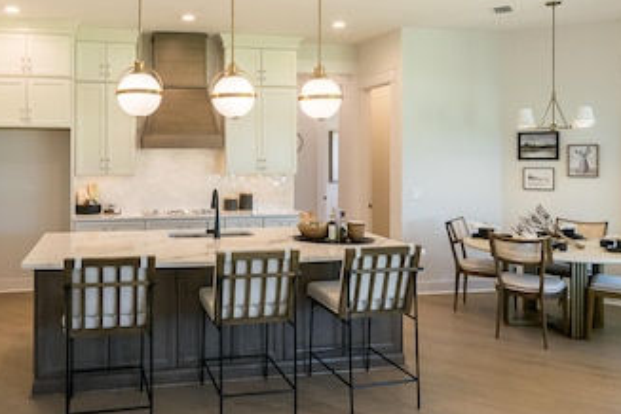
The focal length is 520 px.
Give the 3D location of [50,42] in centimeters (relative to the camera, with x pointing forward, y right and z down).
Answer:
(492, -273, -172)

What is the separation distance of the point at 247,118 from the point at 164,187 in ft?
4.14

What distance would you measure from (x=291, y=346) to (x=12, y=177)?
12.2ft

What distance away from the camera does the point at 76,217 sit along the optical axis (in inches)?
202

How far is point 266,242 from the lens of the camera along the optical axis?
400 cm

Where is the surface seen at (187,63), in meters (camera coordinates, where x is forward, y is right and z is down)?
(5.60, -1.40, -1.62)

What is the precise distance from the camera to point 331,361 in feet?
13.2

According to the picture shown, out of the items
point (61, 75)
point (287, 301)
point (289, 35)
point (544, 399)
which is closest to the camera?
point (287, 301)

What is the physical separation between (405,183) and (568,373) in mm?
2494

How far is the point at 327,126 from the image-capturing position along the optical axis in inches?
331

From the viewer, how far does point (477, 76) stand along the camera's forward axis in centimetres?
644

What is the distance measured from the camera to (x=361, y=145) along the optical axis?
23.2 feet

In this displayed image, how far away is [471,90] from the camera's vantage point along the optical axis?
6428mm

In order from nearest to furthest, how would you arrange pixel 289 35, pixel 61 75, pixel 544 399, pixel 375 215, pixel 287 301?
pixel 287 301 < pixel 544 399 < pixel 61 75 < pixel 289 35 < pixel 375 215

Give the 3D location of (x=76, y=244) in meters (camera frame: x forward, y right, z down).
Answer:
(3.54, -1.69, 0.27)

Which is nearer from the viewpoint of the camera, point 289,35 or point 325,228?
point 325,228

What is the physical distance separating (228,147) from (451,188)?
8.52ft

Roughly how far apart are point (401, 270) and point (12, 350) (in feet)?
9.93

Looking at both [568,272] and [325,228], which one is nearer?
[325,228]

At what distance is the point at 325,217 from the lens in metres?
8.10

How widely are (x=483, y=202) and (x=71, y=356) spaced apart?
16.4ft

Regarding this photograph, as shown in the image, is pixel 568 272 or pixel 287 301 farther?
pixel 568 272

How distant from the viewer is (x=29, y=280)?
5529 mm
